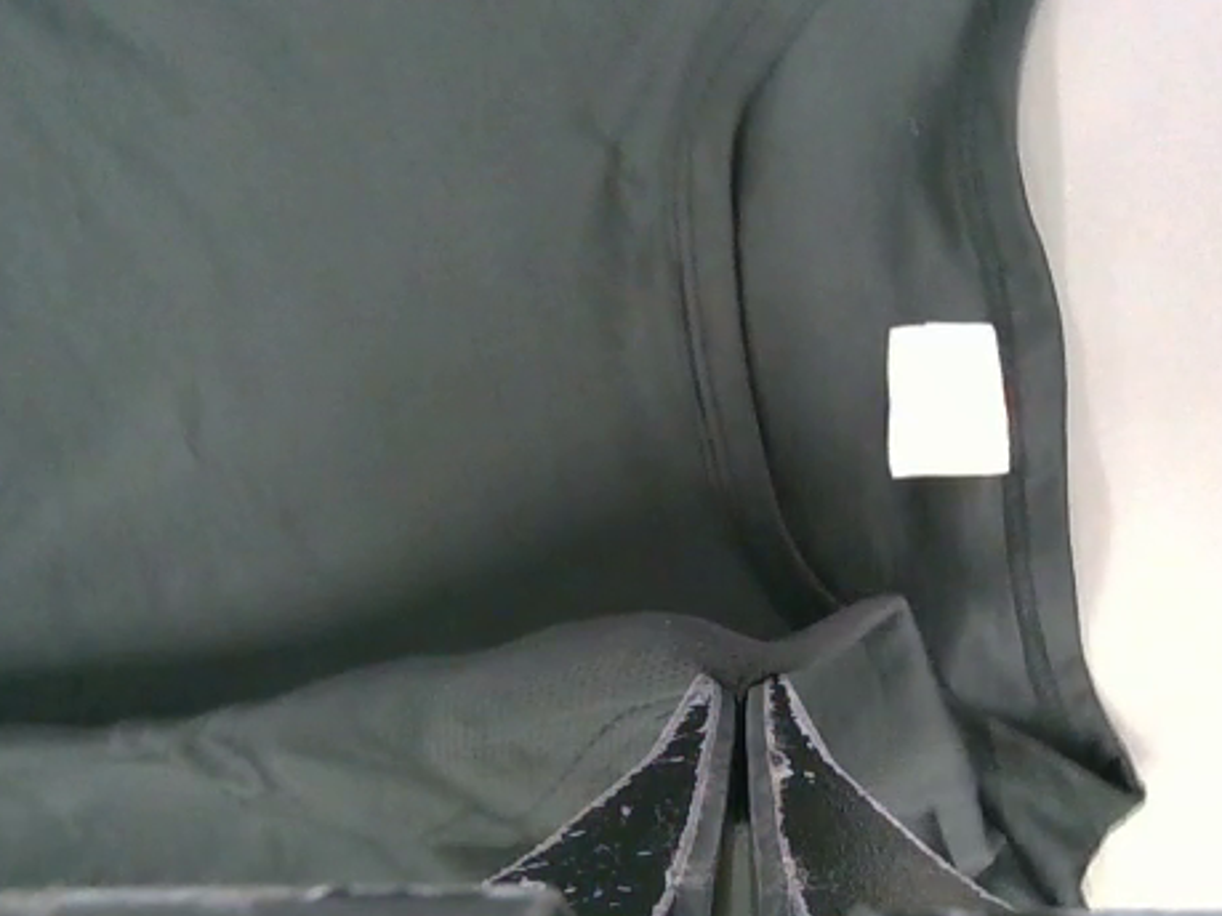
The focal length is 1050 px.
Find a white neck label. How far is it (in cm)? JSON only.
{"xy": [949, 400], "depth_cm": 22.6}
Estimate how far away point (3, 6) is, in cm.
22.5
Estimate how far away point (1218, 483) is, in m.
0.228
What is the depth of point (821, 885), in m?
0.077
